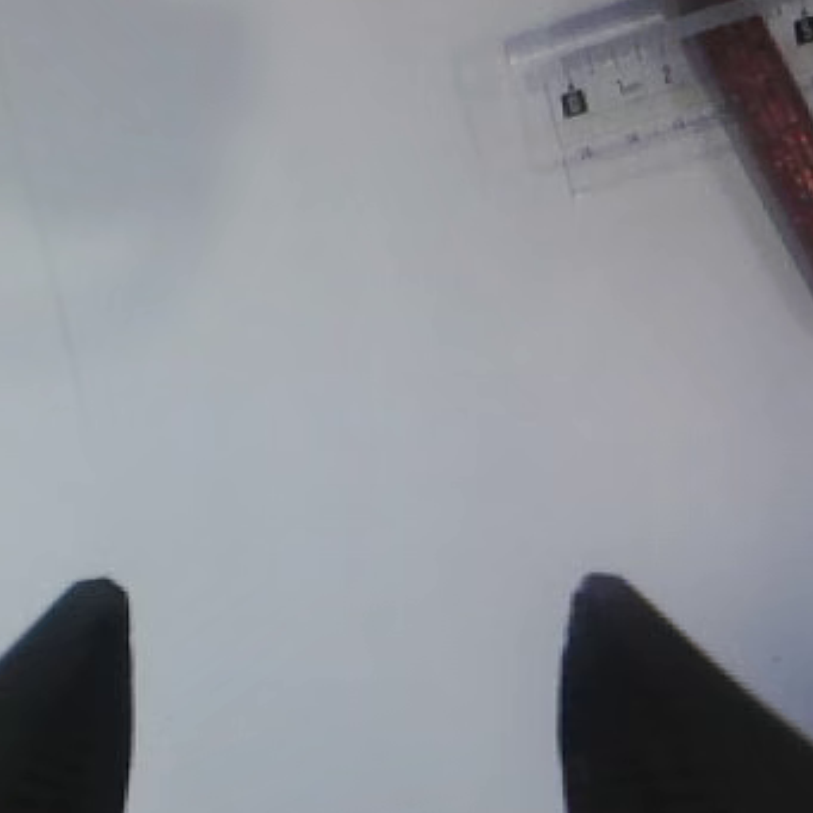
jaw tips to the ruler @ column 754, row 41 forward along the gripper's axis (cm): 15
horizontal and vertical TCP correction for the ruler @ column 754, row 41 (cm): 9 right, 4 up
